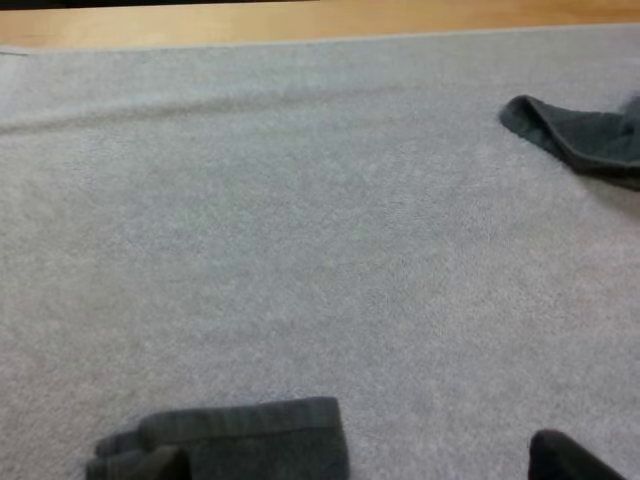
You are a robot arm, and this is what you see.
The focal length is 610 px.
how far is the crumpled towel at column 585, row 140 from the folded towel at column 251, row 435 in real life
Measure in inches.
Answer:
Around 10.9 inches.
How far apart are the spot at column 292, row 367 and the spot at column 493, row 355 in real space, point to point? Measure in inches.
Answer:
Around 4.5 inches.
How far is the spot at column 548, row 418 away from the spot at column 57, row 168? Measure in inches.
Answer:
Around 12.5 inches.
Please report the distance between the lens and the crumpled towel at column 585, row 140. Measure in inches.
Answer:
Around 15.6 inches.
